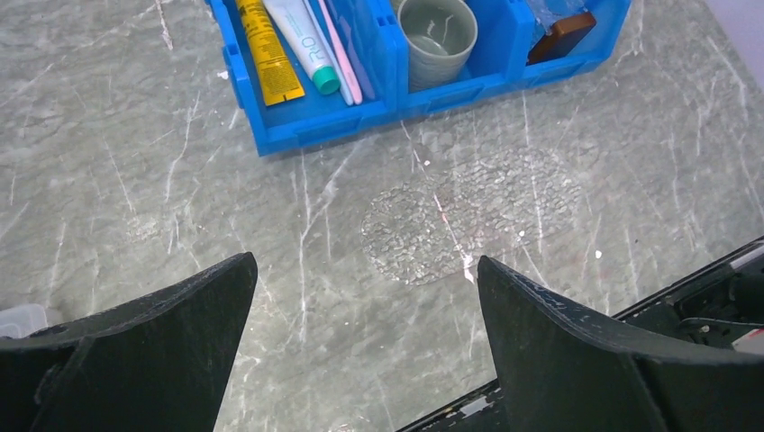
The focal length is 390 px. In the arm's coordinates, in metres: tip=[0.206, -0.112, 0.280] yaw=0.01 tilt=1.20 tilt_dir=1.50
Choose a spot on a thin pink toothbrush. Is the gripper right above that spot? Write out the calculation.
Thin pink toothbrush: pixel (340, 54)
Where the gripper would land: (321, 310)
Offset right in the picture: about 0.004 m
Offset up in the picture: about 0.300 m
Picture right, in the arm's axes = (cos(yaw), sin(yaw)) = (cos(0.01), sin(0.01)) = (1.000, 0.010)
Picture up, in the arm's axes = (-sin(yaw), cos(yaw)) = (-0.010, 1.000)
Move = offset right * picture right + offset up * picture up = 0.004 * (1.000, 0.010) + 0.300 * (-0.010, 1.000) = (0.001, 0.300) m
New position = tip + move = (0.206, -0.112) + (0.001, 0.300) = (0.207, 0.188) m
Length of the move = sqrt(0.001^2 + 0.300^2) = 0.300 m
Lined up (within 0.02 m)? 0.300 >= 0.02, so no
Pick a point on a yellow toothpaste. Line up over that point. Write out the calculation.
Yellow toothpaste: pixel (269, 54)
Where the gripper would land: (321, 310)
Offset right in the picture: about -0.076 m
Offset up in the picture: about 0.283 m
Picture right, in the arm's axes = (cos(yaw), sin(yaw)) = (cos(0.01), sin(0.01)) = (1.000, 0.010)
Picture up, in the arm's axes = (-sin(yaw), cos(yaw)) = (-0.010, 1.000)
Move = offset right * picture right + offset up * picture up = -0.076 * (1.000, 0.010) + 0.283 * (-0.010, 1.000) = (-0.079, 0.282) m
New position = tip + move = (0.206, -0.112) + (-0.079, 0.282) = (0.127, 0.170) m
Length of the move = sqrt((-0.079)^2 + 0.282^2) = 0.293 m
Lined up to begin with (within 0.02 m)? 0.293 >= 0.02, so no
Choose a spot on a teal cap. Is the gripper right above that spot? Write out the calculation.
Teal cap: pixel (326, 81)
Where the gripper would land: (321, 310)
Offset right in the picture: about -0.011 m
Offset up in the picture: about 0.249 m
Picture right, in the arm's axes = (cos(yaw), sin(yaw)) = (cos(0.01), sin(0.01)) = (1.000, 0.010)
Picture up, in the arm's axes = (-sin(yaw), cos(yaw)) = (-0.010, 1.000)
Move = offset right * picture right + offset up * picture up = -0.011 * (1.000, 0.010) + 0.249 * (-0.010, 1.000) = (-0.013, 0.249) m
New position = tip + move = (0.206, -0.112) + (-0.013, 0.249) = (0.193, 0.137) m
Length of the move = sqrt((-0.013)^2 + 0.249^2) = 0.249 m
Lined up (within 0.02 m)? 0.249 >= 0.02, so no
